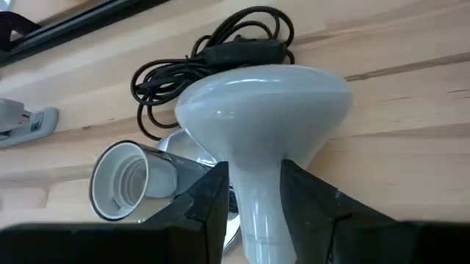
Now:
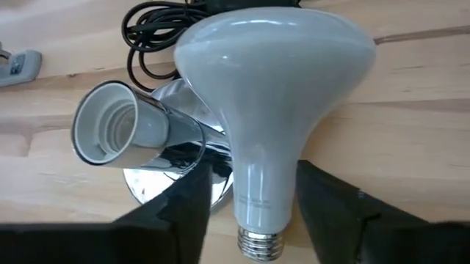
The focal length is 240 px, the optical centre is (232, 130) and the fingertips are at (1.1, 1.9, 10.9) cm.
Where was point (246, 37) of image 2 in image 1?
[238, 95]
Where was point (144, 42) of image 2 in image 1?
[151, 96]
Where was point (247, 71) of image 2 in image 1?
[240, 122]
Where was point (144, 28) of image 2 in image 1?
[150, 85]
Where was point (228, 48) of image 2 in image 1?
[222, 105]
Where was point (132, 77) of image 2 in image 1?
[141, 127]
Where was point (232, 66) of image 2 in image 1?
[226, 119]
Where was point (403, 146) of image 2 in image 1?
[401, 174]
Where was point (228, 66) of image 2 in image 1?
[222, 119]
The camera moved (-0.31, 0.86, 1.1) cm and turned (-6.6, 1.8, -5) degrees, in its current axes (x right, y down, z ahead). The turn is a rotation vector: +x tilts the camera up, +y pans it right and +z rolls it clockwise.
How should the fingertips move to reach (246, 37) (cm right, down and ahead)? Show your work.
Match in image 1: (238, 95)
Lens distortion: small
Without the rotation = (238, 95) rotated by (6.6, -1.8, 5) degrees = (235, 67)
Shift in y = 67 - 37 = 30 px
Pixels from centre = 67 - 130 = -63 px
Depth = (focal length * move down - pixels from centre * move ahead) / shift = (240 * 0.86 - (-63) * 1.1) / 30 = (206.4 - (-69.3)) / 30 = 275.7 / 30 = 9.2 cm
Right of the camera = (x - centre x) * depth / focal length = (246 - 232) * 9.2 / 240 = 0.5 cm
Down from the camera = (y - centre y) * depth / focal length = (37 - 130) * 9.2 / 240 = -3.6 cm
From the fingertips = (right, down, depth) - fingertips = (0.5, -3.6, 9.2) - (1.1, 1.9, 10.9) = (-0.6, -5.5, -1.7) cm
If I closed now, would that point be between the fingertips? no
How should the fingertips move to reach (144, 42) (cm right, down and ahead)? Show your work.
Match in image 1: (151, 96)
Lens distortion: small
Without the rotation = (151, 96) rotated by (6.6, -1.8, 5) degrees = (145, 59)
Shift in y = 59 - 42 = 17 px
Pixels from centre = 59 - 130 = -71 px
Depth = (focal length * move down - pixels from centre * move ahead) / shift = (240 * 0.86 - (-71) * 1.1) / 17 = (206.4 - (-78.1)) / 17 = 284.5 / 17 = 16.7 cm
Right of the camera = (x - centre x) * depth / focal length = (144 - 232) * 16.7 / 240 = -6.1 cm
Down from the camera = (y - centre y) * depth / focal length = (42 - 130) * 16.7 / 240 = -6.1 cm
From the fingertips = (right, down, depth) - fingertips = (-6.1, -6.1, 16.7) - (1.1, 1.9, 10.9) = (-7.2, -8.0, 5.8) cm
If I closed now, would that point be between the fingertips? no
